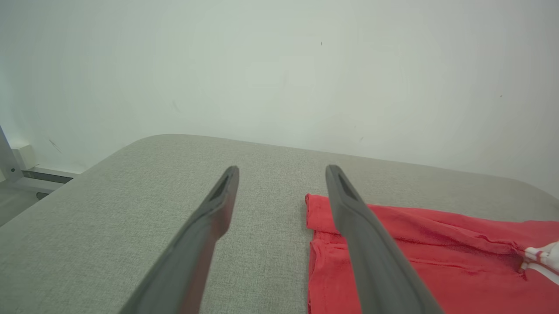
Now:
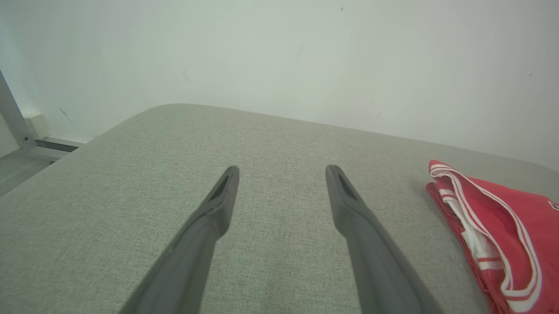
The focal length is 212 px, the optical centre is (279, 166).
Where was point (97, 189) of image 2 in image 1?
[82, 228]
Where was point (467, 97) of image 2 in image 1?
[442, 119]
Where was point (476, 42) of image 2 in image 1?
[446, 69]
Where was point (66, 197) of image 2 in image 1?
[51, 238]
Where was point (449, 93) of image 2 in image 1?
[425, 116]
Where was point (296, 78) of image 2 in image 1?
[281, 106]
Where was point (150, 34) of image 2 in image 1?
[139, 68]
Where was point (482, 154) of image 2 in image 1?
[459, 174]
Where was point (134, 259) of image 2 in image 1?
[116, 300]
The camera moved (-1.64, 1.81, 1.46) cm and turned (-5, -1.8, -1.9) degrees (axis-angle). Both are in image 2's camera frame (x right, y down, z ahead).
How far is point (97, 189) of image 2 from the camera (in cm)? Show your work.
In image 1: (82, 228)
Lens distortion: too large to triangulate
Depth by eye ≈ 23.6 cm
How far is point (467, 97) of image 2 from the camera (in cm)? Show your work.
In image 1: (442, 119)
Lens distortion: too large to triangulate
Depth by eye ≈ 59.1 cm
